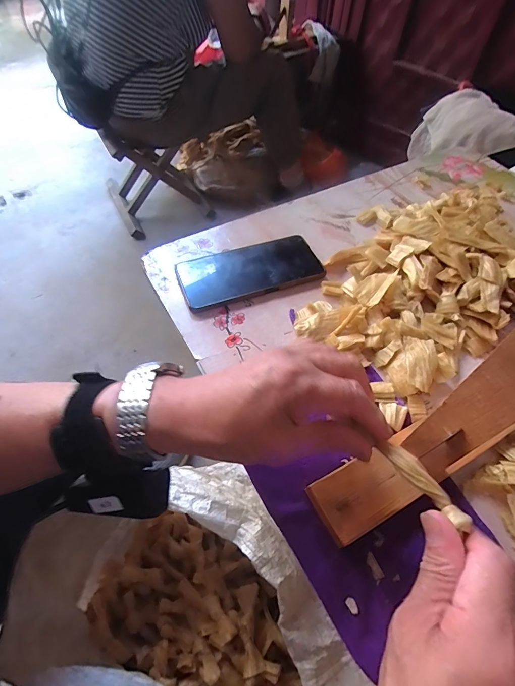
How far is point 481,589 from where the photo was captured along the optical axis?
0.174 meters

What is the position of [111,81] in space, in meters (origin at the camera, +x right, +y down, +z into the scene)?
(-0.359, -0.646, 0.858)

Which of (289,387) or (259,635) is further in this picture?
(259,635)

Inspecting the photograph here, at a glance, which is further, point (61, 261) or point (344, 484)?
point (61, 261)

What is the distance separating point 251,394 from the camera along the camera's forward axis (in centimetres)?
20.7

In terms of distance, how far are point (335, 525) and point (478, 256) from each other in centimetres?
34.0

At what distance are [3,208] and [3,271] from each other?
1.145ft

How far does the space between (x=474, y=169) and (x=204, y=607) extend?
2.444 ft

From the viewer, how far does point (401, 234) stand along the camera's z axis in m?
0.439

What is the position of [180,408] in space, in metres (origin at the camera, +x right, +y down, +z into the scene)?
(-0.047, 0.040, 0.213)

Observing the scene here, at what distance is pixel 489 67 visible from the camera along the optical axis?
1075 millimetres

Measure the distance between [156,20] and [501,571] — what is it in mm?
1061

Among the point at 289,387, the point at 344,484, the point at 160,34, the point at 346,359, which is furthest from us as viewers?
the point at 160,34

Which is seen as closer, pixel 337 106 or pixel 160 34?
pixel 160 34

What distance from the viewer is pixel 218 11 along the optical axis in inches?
33.22

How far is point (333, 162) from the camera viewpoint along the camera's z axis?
1407mm

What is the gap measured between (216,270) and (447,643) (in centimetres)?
36.0

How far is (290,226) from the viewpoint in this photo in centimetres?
46.7

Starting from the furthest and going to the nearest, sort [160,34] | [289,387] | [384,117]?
[384,117] > [160,34] > [289,387]

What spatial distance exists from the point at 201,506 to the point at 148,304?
87.3 centimetres

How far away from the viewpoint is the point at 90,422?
0.705ft

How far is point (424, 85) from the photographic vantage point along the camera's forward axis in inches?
51.72

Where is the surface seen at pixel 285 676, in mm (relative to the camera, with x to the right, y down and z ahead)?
(31, 367, 382)
